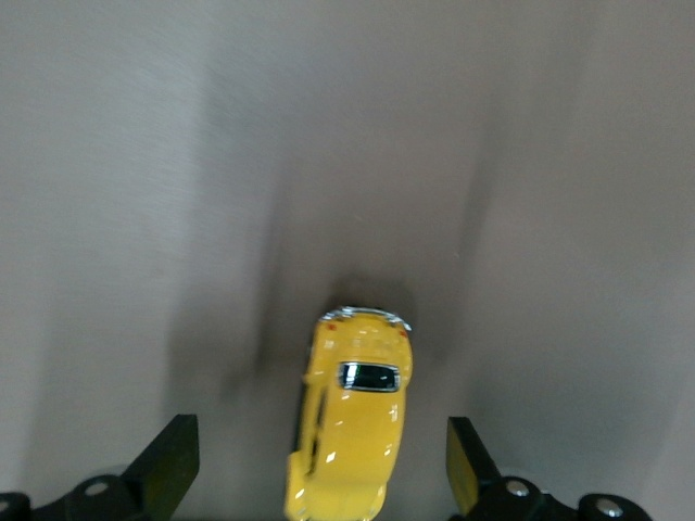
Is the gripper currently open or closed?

It is open.

depth from camera for the point at (231, 330)
Answer in a sentence.

The camera is 0.189 meters from the point at (231, 330).

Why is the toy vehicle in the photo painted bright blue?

The toy vehicle is not blue; it is yellow.

How far is the point at (297, 455) from me, looking through this camera? Tell me briefly.

Around 0.189 meters.

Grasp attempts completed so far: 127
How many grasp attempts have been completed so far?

A total of 127 grasp attempts have been completed so far.

Which is further into the scene, the point at (0, 312) or the point at (529, 418)? Answer in a sentence.

That would be the point at (529, 418).

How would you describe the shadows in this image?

Soft and diffuse.

Which is further into the scene, the point at (590, 194) or the car at pixel (354, 429)? Answer in a sentence.

The point at (590, 194) is the farther one.

